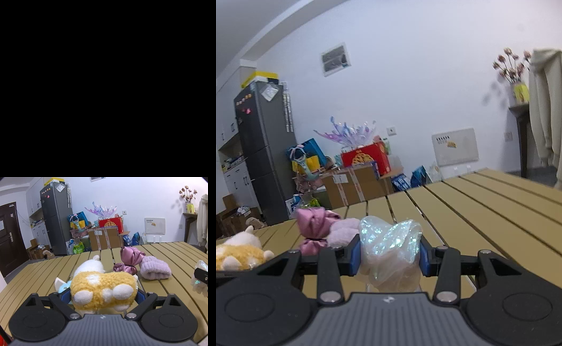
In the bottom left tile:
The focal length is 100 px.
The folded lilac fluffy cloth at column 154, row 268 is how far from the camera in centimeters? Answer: ~23.1 cm.
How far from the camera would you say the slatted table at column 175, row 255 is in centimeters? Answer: ~36.1 cm.
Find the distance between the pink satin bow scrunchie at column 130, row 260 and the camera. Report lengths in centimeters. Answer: ~25.5 cm.
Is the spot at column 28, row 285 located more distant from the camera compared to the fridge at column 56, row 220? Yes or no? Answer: No.
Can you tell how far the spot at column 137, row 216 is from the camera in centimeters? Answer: ~167.6 cm.
